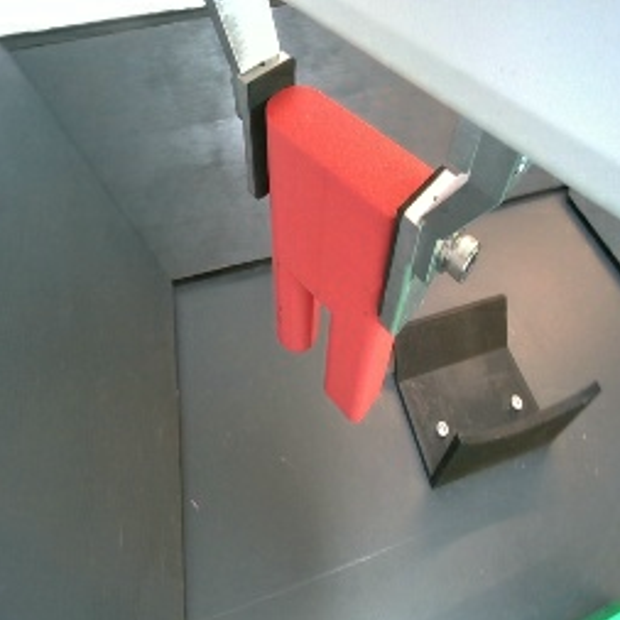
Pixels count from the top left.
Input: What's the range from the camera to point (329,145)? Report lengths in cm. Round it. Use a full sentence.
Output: From where the picture was taken, point (329,145) is about 13 centimeters away.
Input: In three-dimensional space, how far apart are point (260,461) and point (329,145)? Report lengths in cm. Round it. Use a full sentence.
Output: The distance of point (260,461) from point (329,145) is about 25 centimeters.
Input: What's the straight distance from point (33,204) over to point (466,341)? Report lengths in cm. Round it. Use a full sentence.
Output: The segment joining point (33,204) and point (466,341) has a length of 40 centimeters.
